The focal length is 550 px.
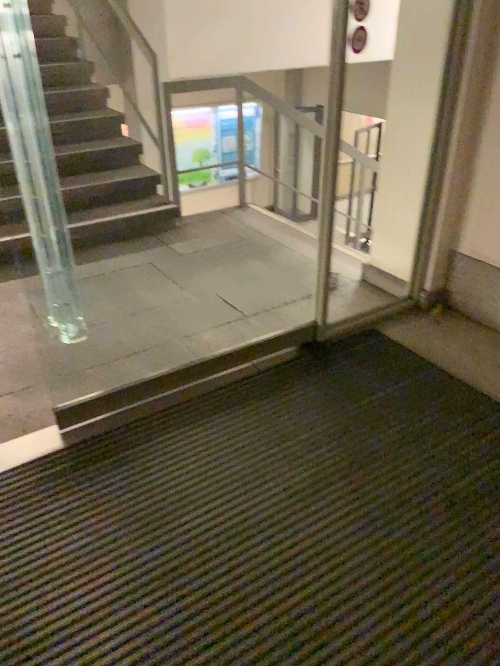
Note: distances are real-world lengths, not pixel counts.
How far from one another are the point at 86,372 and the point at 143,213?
183 centimetres

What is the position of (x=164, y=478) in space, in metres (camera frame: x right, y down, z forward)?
(-0.30, 0.53, 1.92)

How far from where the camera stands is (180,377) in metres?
2.40

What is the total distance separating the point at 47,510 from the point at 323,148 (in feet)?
5.56

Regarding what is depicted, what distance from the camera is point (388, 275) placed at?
310cm

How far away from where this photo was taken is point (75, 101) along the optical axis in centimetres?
423

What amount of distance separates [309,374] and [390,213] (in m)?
1.08

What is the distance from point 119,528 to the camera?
5.73 ft

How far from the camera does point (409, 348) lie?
8.61ft

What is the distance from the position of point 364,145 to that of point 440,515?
6.99 feet

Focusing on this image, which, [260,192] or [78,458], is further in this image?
[260,192]

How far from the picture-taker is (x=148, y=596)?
1540 millimetres

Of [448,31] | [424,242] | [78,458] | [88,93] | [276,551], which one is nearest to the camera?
[276,551]

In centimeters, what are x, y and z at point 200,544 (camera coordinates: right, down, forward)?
(-15, 67, 169)

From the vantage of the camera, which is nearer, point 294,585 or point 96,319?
point 294,585

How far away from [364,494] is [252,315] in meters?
1.28

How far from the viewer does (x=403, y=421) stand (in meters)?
2.17

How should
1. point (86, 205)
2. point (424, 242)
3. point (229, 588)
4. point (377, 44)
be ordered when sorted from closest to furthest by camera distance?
1. point (229, 588)
2. point (377, 44)
3. point (424, 242)
4. point (86, 205)

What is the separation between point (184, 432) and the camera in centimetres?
213

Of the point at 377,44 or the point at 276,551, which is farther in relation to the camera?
the point at 377,44

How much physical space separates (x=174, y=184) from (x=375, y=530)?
9.95 ft

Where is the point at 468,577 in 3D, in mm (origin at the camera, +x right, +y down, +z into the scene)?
(637, 731, 1602)

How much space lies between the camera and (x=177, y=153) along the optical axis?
3.95m
